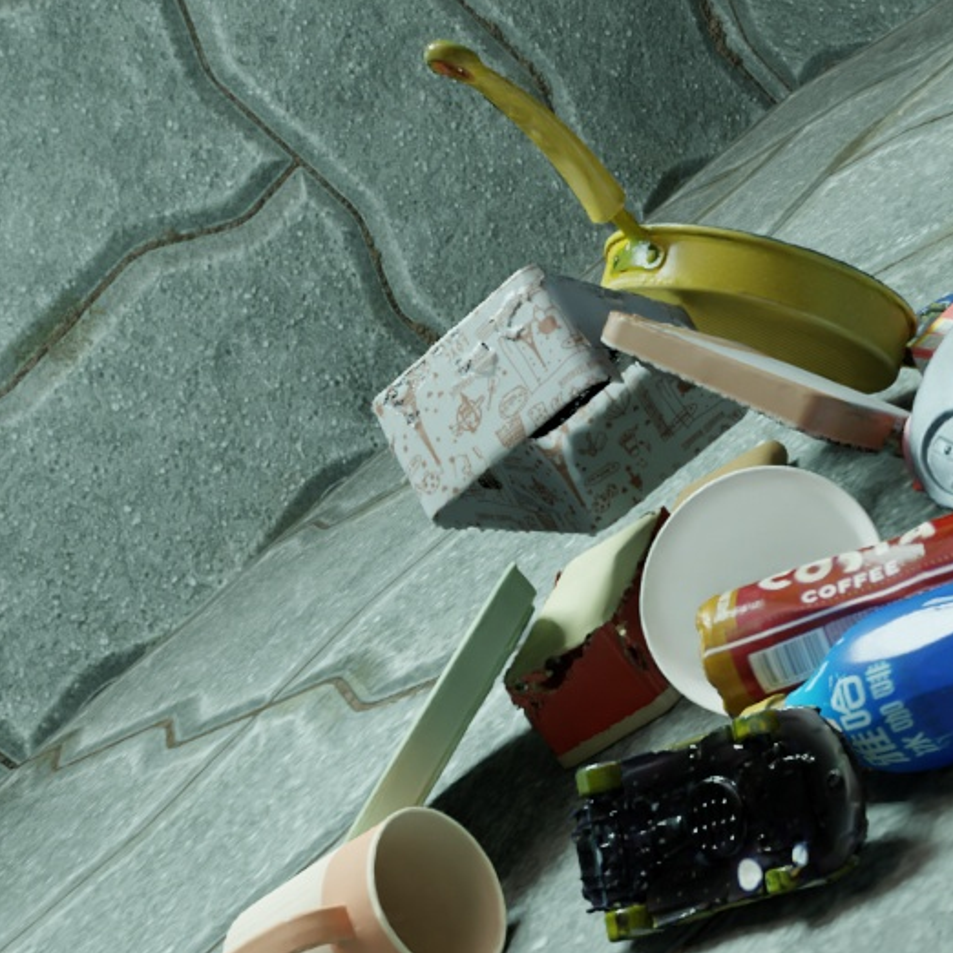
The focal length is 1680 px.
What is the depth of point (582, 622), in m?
0.923
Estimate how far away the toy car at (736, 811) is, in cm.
65.0
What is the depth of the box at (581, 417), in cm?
88.4
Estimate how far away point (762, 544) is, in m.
0.754
